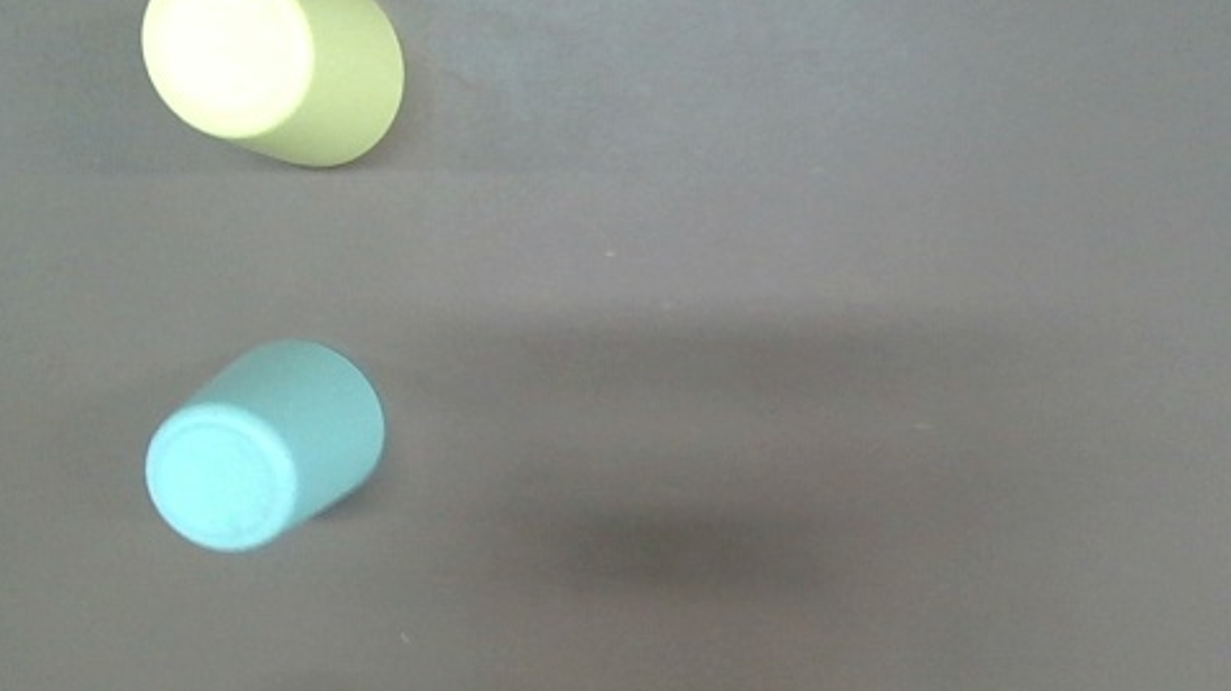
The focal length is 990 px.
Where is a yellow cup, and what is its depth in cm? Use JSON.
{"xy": [272, 60], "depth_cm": 32.2}
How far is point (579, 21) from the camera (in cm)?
39.4
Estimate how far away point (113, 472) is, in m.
0.447
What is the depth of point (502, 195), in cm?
41.2
